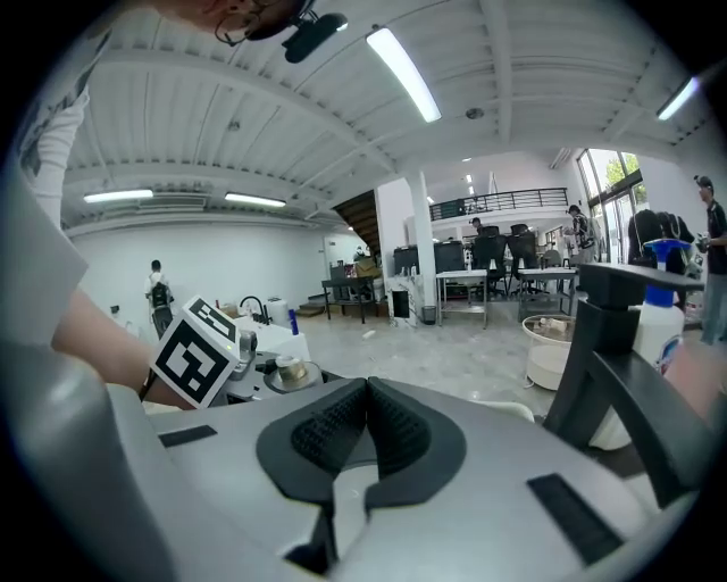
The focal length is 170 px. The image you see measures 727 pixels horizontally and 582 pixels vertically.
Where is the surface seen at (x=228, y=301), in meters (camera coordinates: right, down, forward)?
(-3.250, 0.244, 3.399)

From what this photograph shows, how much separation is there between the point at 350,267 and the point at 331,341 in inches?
73.71

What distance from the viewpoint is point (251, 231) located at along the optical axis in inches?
148.04

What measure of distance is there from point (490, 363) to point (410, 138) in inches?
132.97

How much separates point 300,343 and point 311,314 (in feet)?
10.624

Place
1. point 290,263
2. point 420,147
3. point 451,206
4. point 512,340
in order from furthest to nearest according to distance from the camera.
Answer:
1. point 451,206
2. point 290,263
3. point 420,147
4. point 512,340

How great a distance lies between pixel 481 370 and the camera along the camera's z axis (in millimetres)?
1468

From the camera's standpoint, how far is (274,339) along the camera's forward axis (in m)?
1.208

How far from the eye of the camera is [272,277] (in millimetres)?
4262

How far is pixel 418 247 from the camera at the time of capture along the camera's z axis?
298.7cm

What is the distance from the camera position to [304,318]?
4158 millimetres

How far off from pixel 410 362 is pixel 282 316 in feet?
10.748

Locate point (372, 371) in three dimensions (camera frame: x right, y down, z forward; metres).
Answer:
(0.059, 0.881, 1.789)

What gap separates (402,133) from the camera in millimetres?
2040

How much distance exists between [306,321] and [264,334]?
8.917 feet

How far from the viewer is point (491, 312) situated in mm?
2628

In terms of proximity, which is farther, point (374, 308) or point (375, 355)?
point (374, 308)

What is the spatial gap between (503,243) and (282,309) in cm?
472.6

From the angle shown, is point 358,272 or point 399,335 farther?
point 358,272

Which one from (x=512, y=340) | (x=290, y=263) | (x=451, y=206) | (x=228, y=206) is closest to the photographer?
(x=512, y=340)

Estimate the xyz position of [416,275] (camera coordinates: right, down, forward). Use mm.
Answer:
(831, -264, 2791)

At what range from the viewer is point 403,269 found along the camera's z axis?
3141 mm
